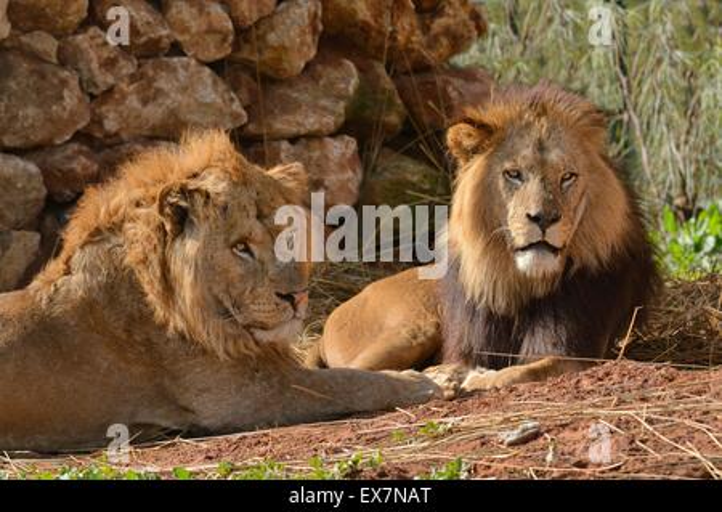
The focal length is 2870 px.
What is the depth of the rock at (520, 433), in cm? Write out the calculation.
Opposite edges: (499, 442), (540, 425)
True size ≈ 15.4 cm
Size in pixels = √((540 − 499)² + (442 − 425)²) = 44 px
Depth = focal length × true size ÷ size in pixels = 2870 × 15.4 ÷ 44 = 1004.5 cm
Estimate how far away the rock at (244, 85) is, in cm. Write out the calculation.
Opposite edges: (227, 64), (255, 102)
True size ≈ 29.5 cm
Size in pixels = √((255 − 227)² + (102 − 64)²) = 47 px
Depth = focal length × true size ÷ size in pixels = 2870 × 29.5 ÷ 47 = 1801.4 cm
